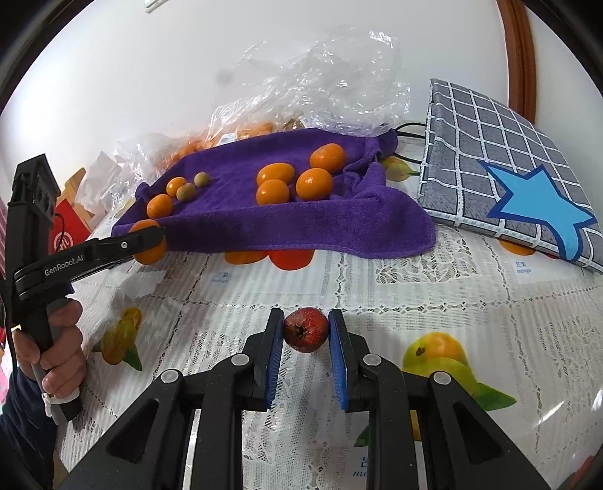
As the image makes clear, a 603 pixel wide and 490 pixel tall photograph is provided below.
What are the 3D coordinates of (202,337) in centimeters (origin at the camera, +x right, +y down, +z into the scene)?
(-7.3, 5.6, 14.5)

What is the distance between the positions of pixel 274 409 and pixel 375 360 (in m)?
0.067

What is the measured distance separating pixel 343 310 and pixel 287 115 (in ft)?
1.184

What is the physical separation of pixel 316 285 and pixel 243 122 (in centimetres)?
40.2

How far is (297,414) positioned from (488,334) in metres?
0.121

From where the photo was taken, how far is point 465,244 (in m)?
0.153

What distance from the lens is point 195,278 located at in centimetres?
18.9

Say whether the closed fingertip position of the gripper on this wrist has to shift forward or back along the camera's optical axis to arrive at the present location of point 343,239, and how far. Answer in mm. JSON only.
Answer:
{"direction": "forward", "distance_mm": 39}

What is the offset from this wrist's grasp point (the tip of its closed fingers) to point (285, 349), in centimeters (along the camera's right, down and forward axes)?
(-1.3, 1.9, 0.1)

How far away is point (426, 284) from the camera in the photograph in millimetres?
141

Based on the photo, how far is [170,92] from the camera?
1.367 ft

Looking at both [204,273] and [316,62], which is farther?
[316,62]

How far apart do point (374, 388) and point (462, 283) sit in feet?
0.362

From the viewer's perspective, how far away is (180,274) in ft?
0.648

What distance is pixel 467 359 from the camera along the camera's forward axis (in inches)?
3.92

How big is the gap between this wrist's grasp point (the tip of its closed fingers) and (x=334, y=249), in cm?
6.8

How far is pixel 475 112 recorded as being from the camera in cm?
22.4

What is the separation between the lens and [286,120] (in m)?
0.354

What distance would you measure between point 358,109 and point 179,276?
319 millimetres

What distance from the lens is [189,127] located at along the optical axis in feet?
1.622

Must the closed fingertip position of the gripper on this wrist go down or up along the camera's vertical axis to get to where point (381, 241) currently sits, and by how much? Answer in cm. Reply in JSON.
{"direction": "up", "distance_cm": 4.8}

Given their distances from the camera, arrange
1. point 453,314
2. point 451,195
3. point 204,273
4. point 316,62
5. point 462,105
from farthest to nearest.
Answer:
point 316,62 > point 462,105 > point 204,273 > point 451,195 > point 453,314

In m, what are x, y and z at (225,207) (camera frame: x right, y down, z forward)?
(-0.094, -0.058, 0.253)

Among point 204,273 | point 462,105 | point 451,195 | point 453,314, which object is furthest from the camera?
point 462,105

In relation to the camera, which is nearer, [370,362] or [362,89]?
[370,362]

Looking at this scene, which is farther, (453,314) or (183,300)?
(183,300)

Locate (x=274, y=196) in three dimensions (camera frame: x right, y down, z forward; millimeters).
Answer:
(-29, -56, 207)
